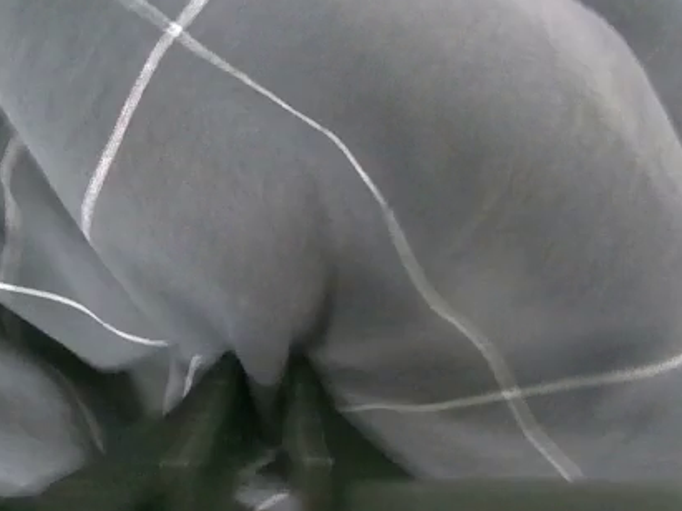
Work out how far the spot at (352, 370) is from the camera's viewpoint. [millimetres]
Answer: roughly 124 millimetres
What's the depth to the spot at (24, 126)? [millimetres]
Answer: roughly 116 millimetres
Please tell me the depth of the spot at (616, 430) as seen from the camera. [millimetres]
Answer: roughly 120 millimetres
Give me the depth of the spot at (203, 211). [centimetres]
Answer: roughly 11.3 centimetres
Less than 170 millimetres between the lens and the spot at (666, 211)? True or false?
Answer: true
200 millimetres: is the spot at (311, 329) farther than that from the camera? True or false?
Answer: false
